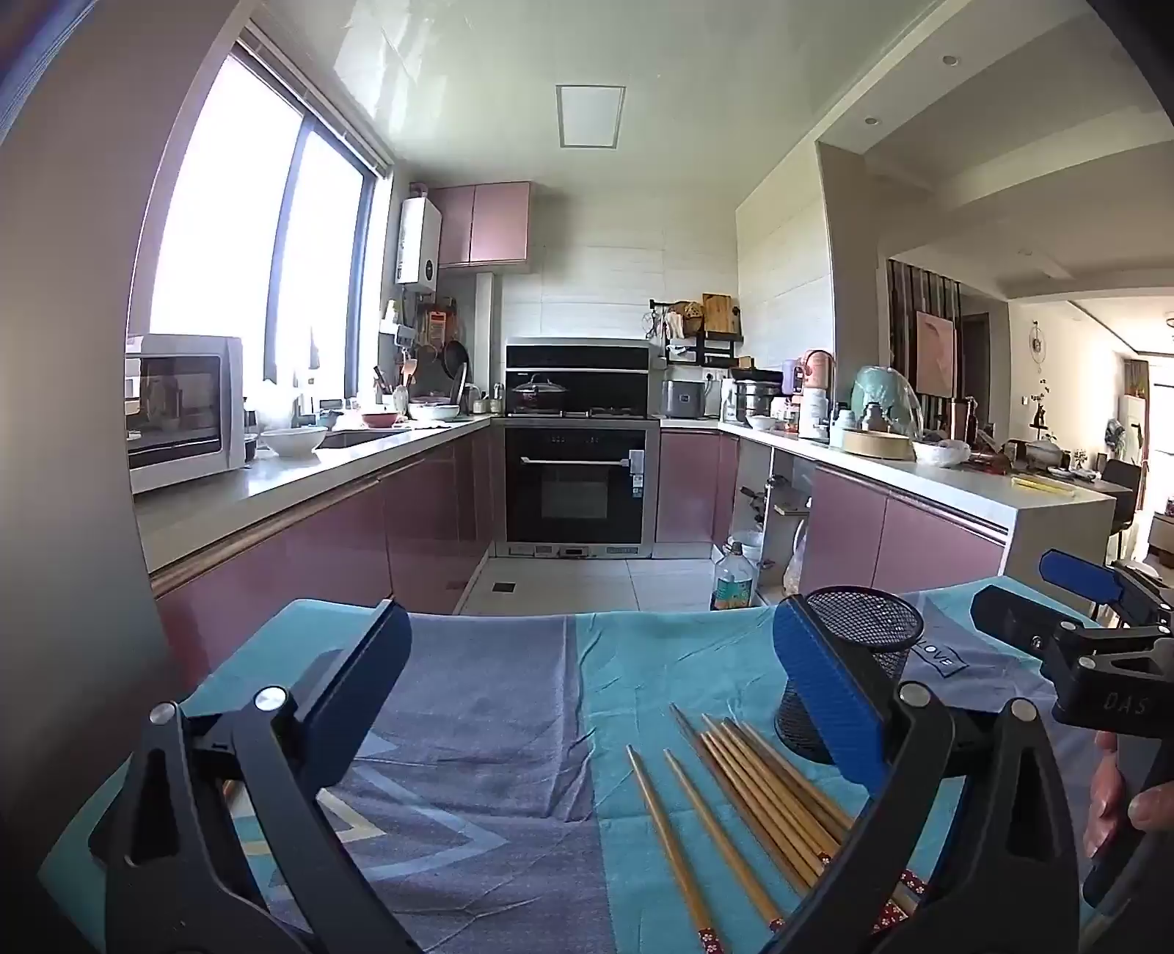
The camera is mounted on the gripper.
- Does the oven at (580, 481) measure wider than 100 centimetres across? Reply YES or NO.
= NO
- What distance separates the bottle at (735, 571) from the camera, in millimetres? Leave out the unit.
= 1783
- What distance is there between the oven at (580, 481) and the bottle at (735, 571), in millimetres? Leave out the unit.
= 988
